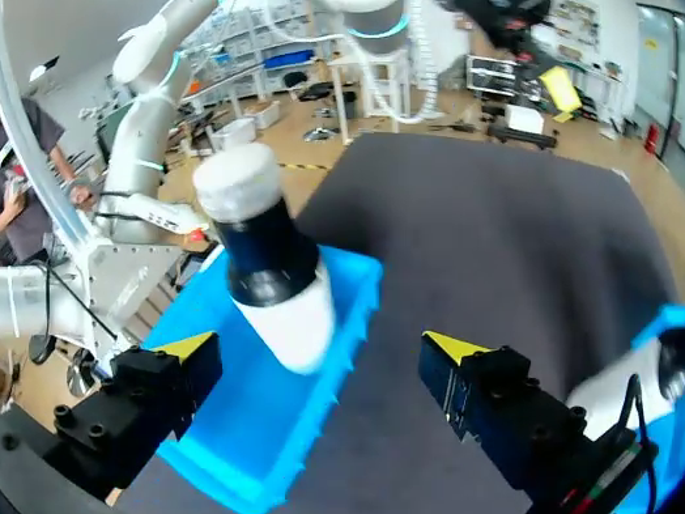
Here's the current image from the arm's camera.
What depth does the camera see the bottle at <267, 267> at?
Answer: about 13.4 cm
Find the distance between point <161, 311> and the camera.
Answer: about 47.8 cm
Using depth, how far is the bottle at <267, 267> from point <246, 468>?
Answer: about 19.8 cm
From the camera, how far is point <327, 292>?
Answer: about 17.2 cm
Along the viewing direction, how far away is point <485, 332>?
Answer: about 24.7 cm
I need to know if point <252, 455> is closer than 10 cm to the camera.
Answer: no
